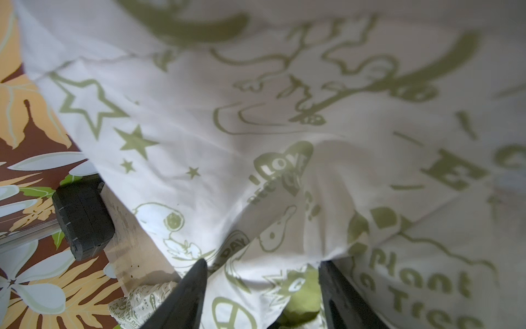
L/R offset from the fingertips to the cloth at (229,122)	Left: 0.6in.
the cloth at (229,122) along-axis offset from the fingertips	0.6in.
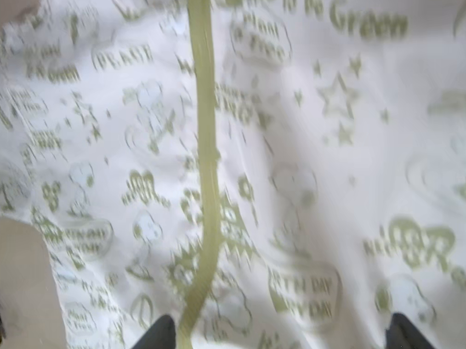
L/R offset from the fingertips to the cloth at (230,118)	Left: 1.4in.
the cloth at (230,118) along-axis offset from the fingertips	5.8in.
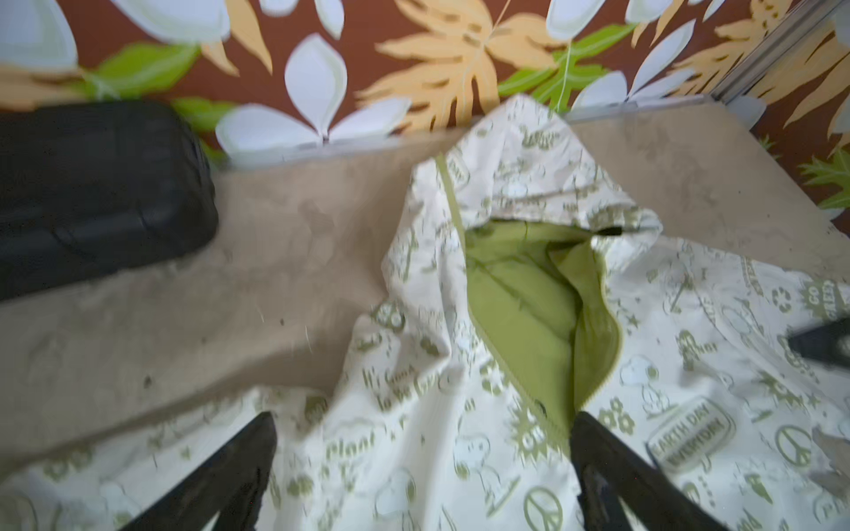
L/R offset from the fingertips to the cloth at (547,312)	Right: 5.2in.
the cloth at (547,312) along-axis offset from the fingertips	7.6in.
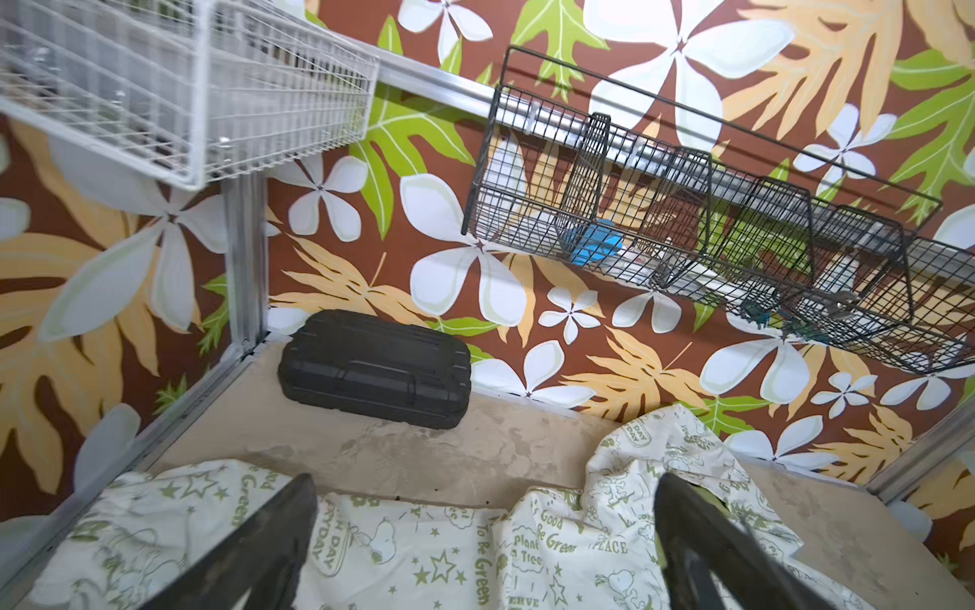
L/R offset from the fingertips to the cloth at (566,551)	Right: 3.6in.
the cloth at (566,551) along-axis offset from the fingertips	6.4in.
